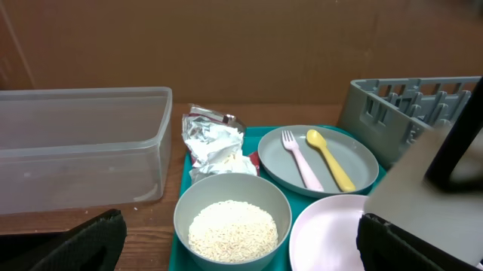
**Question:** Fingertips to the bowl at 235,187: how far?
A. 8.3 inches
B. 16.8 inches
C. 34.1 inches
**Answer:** A. 8.3 inches

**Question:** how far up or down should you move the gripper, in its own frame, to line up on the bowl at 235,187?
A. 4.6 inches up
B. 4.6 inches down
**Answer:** B. 4.6 inches down

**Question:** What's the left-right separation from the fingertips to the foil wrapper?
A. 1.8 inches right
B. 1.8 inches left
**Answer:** B. 1.8 inches left

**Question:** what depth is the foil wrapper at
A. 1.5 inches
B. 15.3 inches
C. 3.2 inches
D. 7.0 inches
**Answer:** B. 15.3 inches

